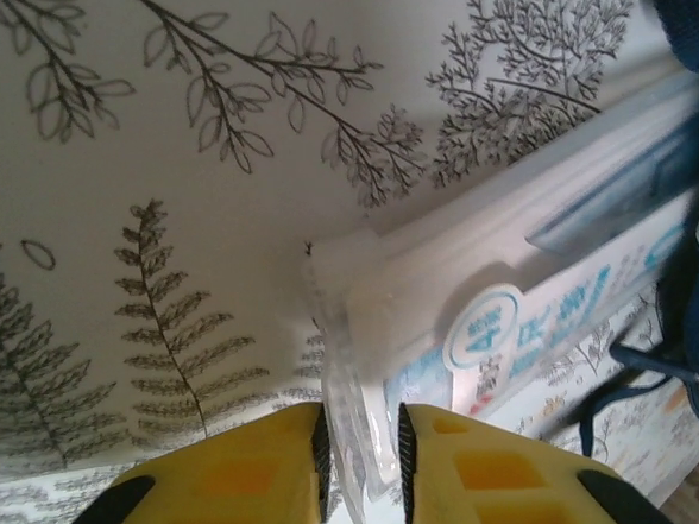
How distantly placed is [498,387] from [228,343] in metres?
0.08

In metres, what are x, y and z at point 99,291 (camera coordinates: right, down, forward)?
(-0.037, 0.004, 0.068)

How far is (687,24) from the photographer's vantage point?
0.318 ft

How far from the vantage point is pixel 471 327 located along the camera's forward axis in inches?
4.27

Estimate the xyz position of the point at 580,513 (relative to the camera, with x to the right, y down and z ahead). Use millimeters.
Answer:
(29, 31, 57)

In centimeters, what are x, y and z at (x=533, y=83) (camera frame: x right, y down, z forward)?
(3.8, -3.7, 9.3)

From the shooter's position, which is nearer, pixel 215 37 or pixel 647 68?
pixel 215 37

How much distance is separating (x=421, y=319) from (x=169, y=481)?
0.06 meters

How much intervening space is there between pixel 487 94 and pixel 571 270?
0.06m

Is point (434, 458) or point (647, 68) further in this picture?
point (647, 68)

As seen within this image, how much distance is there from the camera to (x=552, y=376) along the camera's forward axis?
0.17 metres

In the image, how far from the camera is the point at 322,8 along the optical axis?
0.212ft

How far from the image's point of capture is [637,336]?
0.21 meters

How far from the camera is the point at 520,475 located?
7.1 cm

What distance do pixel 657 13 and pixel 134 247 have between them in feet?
0.39

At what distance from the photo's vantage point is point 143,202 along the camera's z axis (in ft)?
0.21

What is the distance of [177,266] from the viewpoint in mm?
73

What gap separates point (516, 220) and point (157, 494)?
0.09m

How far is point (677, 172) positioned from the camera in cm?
12.8

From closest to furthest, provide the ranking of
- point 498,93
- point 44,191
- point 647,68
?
point 44,191, point 498,93, point 647,68

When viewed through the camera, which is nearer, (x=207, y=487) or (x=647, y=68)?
(x=207, y=487)

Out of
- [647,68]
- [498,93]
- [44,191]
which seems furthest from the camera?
[647,68]
